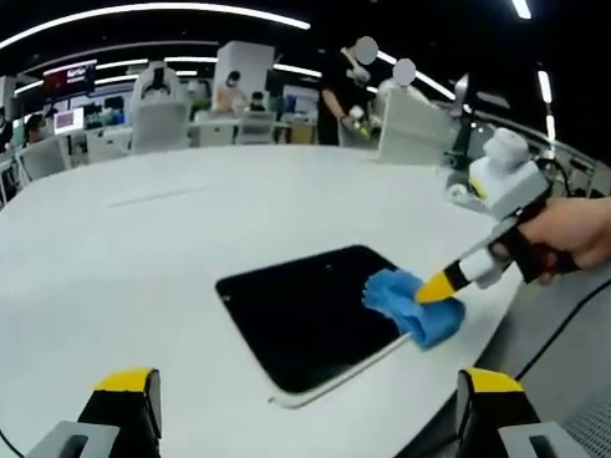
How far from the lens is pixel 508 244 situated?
0.588 ft

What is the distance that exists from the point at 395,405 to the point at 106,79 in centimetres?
671.6

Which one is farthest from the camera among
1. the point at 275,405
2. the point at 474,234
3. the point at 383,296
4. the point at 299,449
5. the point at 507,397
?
the point at 474,234

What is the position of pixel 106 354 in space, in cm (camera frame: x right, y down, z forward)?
(-17.5, 10.4, 16.3)

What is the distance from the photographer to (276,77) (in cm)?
398.5

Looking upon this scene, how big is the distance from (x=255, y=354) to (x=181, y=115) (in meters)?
2.109

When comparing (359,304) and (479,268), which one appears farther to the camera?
(359,304)

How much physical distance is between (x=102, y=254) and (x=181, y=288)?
15.5cm

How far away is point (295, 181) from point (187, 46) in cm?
608.2

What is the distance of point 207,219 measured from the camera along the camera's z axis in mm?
424

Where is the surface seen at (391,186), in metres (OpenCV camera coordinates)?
(0.272, -0.140, 0.804)

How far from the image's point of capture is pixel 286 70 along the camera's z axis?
503.7 cm

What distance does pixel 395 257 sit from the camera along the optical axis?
0.387m

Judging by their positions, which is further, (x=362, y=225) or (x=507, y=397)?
(x=362, y=225)

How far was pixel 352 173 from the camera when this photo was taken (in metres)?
0.871

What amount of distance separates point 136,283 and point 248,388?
18.5 centimetres

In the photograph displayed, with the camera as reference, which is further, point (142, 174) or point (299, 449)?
point (142, 174)

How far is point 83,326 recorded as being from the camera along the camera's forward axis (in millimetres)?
179

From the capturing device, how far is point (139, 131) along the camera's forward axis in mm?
1621

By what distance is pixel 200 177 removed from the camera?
652mm

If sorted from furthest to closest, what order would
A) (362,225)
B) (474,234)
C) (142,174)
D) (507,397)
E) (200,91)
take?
(200,91) > (142,174) > (474,234) > (362,225) > (507,397)

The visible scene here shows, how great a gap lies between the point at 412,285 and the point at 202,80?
6296mm

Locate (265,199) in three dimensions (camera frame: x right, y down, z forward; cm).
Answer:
(-8.1, -6.1, 53.8)
